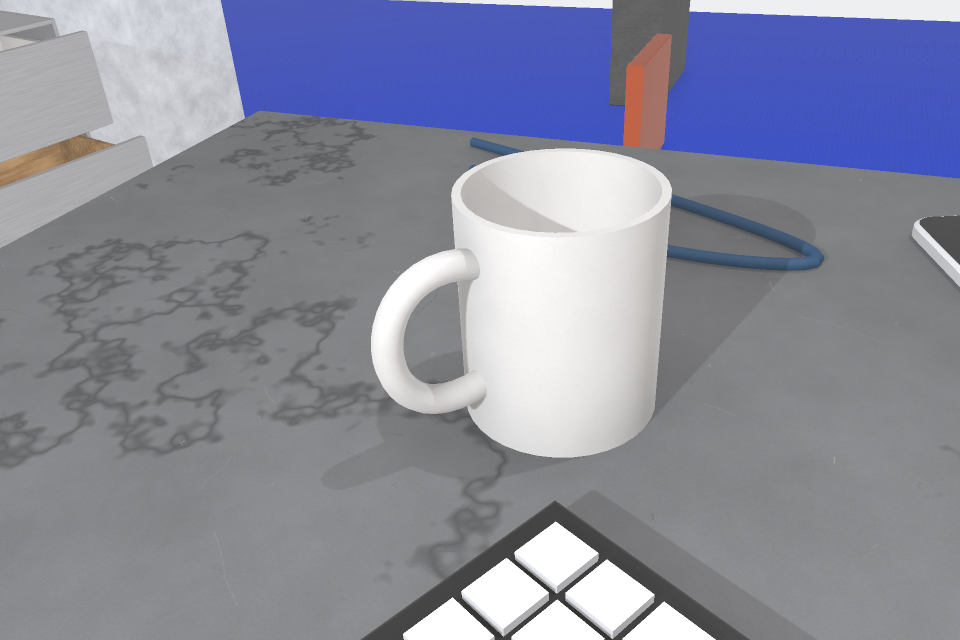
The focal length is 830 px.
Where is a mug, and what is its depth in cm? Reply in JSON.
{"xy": [545, 301], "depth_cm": 25.0}
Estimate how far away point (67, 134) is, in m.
1.298
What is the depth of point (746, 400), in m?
0.303
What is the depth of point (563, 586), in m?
0.218
